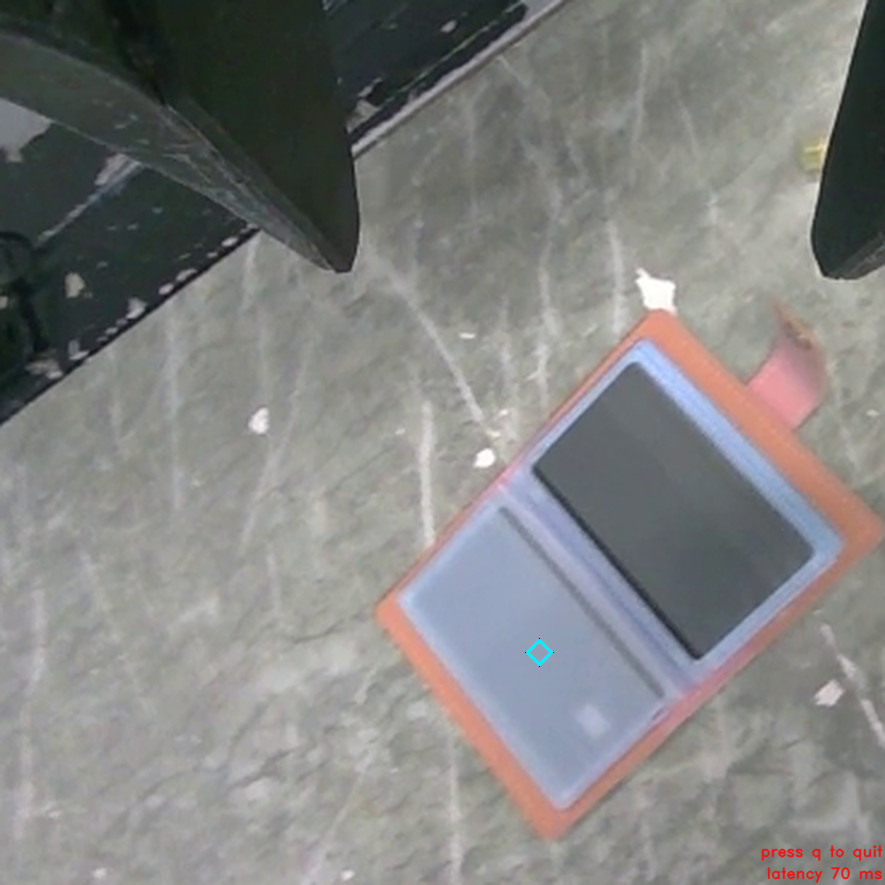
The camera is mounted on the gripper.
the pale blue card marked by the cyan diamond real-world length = 9.3 cm
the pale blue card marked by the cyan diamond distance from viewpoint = 32.5 cm
